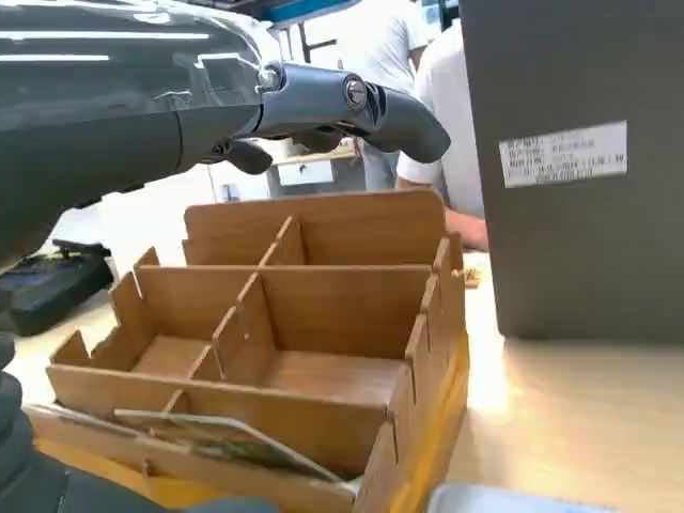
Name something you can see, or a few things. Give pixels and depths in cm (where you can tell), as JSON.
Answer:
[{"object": "box", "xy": [316, 309], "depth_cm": 24.4}, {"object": "card", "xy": [222, 437]}]

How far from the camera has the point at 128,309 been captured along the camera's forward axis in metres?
0.284

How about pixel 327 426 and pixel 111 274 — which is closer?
pixel 327 426

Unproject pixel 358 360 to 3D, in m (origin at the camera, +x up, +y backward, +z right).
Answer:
(-0.055, -0.243, 0.009)

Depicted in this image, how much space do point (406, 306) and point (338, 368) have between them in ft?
0.171

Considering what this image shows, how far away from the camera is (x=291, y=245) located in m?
0.270

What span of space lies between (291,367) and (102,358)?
0.114 metres

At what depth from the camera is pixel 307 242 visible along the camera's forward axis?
0.915 ft

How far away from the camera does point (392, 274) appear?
21.9 centimetres

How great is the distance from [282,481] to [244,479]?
0.018 m

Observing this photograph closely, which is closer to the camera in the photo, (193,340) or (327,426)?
(327,426)

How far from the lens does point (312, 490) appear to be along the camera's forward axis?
151 millimetres

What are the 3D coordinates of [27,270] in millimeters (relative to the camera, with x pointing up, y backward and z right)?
(-19, -586, -415)

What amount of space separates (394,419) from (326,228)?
0.137 metres

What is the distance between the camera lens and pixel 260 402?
0.592ft

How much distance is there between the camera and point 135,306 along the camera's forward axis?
0.947 feet

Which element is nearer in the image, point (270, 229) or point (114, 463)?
point (114, 463)

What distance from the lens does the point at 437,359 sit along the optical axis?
0.203m
